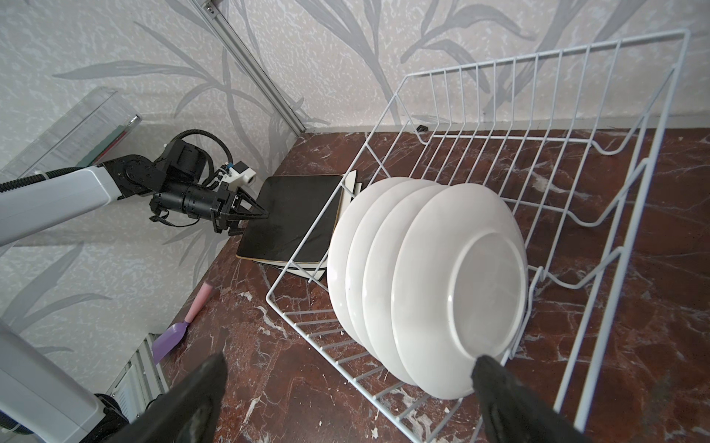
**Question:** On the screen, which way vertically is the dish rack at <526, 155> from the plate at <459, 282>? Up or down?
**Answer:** Up.

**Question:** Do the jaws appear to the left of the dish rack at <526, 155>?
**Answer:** Yes.

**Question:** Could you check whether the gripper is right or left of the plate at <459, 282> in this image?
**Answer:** Left.

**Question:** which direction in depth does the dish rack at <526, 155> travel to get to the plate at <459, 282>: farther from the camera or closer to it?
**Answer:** Closer.

